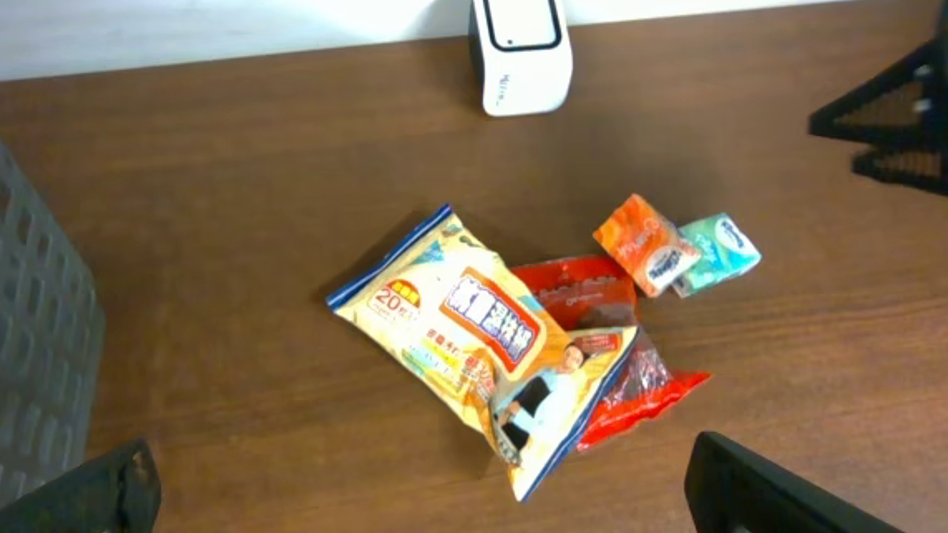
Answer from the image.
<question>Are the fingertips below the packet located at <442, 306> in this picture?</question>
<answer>Yes.</answer>
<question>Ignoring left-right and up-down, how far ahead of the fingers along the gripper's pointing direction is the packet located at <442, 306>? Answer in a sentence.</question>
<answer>Projected onto the approach axis, the distance from the fingertips to the packet located at <442, 306> comes to 284 mm.</answer>
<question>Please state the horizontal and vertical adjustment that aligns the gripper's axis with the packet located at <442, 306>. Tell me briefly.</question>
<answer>Move the gripper 12 mm right and 128 mm down.</answer>
